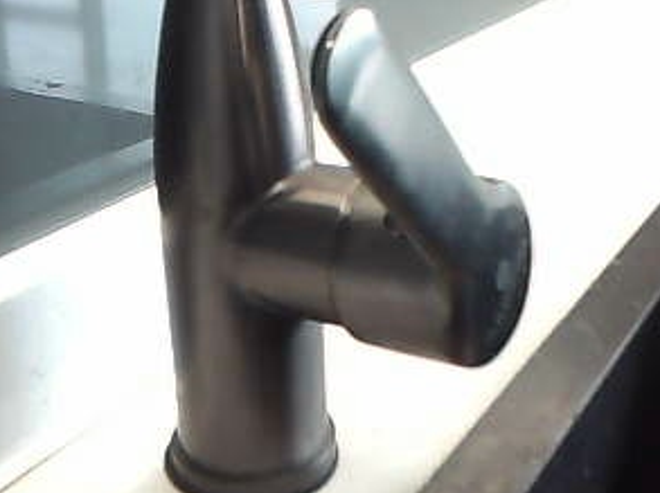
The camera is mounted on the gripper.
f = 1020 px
The spot at (x=57, y=194) and the spot at (x=566, y=21): which of them is farther from the lens?
Answer: the spot at (x=566, y=21)
Please tell me the depth of the spot at (x=55, y=451) as seen from the camera. (in cm)
Answer: 29.3 cm
In this picture, how far from the camera is the spot at (x=460, y=354) (cm)?
Answer: 22.5 cm
If you measured from the camera, would the spot at (x=568, y=307) or the spot at (x=1, y=120) be closer?
Answer: the spot at (x=1, y=120)
What's the distance from my viewpoint to the spot at (x=102, y=273) (cm)?
Answer: 31.1 cm
Estimate how far the spot at (x=460, y=354) lies from the spot at (x=102, y=273) in the physical scene. (in cm)
Answer: 13.1 cm
